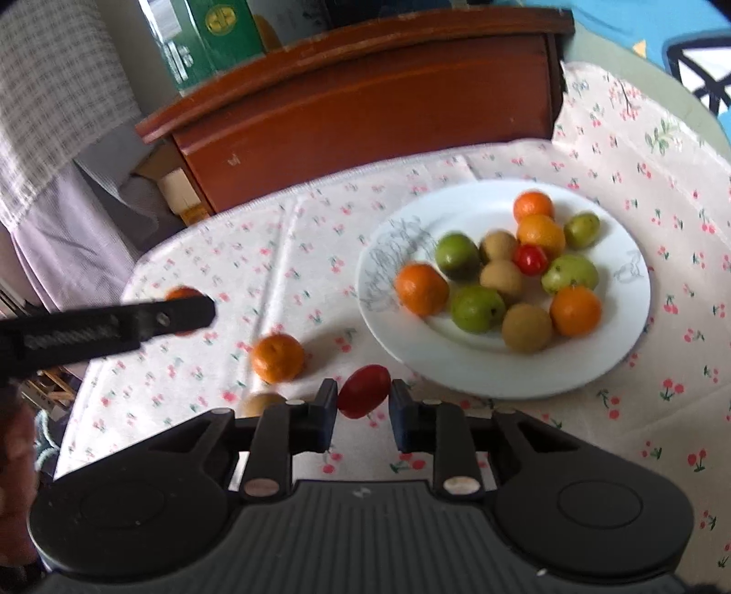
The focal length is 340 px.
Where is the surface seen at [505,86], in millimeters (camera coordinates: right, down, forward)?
(153, -234, 279)

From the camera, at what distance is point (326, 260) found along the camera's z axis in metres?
0.28

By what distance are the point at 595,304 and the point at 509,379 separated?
2.44 inches

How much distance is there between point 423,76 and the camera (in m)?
0.28

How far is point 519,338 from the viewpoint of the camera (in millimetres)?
160

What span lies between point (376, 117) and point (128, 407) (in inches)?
14.43

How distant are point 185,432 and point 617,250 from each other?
259 millimetres

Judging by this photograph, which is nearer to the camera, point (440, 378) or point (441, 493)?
point (441, 493)

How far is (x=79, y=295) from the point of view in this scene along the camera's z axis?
48.6 centimetres

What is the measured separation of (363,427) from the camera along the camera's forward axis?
6.92 inches

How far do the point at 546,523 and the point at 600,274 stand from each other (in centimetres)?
19.9

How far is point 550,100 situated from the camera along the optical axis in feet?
0.93

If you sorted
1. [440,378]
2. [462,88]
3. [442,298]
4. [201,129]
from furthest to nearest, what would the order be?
[201,129] > [462,88] > [442,298] > [440,378]

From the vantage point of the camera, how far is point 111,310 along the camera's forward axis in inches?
3.67

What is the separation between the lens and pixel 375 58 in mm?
264

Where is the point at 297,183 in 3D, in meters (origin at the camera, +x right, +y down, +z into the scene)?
(-0.075, -0.145, 0.376)

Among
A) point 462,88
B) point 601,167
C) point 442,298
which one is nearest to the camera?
point 442,298

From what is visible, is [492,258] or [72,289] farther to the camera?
[72,289]

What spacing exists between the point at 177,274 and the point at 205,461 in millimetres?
344

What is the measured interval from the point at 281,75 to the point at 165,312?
0.27 m

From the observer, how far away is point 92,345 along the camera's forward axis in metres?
0.09

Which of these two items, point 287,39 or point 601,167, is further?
point 287,39

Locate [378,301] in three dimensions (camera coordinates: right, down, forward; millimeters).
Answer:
(11, -4, 216)
